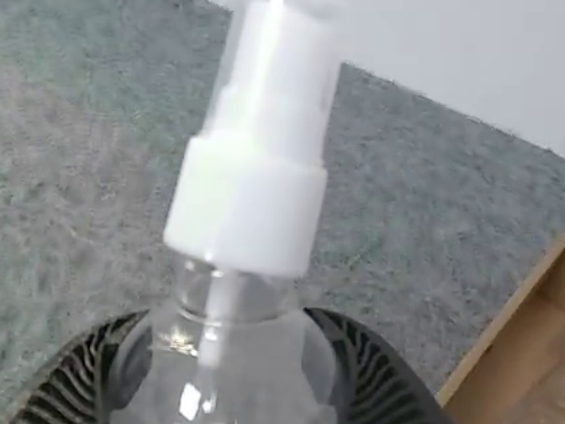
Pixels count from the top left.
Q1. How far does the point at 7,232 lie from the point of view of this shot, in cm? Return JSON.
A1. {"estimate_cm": 39.1}

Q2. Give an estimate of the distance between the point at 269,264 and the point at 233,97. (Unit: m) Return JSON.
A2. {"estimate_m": 0.032}

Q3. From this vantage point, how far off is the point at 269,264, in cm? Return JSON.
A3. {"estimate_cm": 10.5}

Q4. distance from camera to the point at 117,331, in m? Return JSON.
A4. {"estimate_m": 0.111}

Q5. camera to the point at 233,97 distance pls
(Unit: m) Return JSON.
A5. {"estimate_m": 0.110}

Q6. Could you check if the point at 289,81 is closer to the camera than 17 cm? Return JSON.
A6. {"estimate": true}

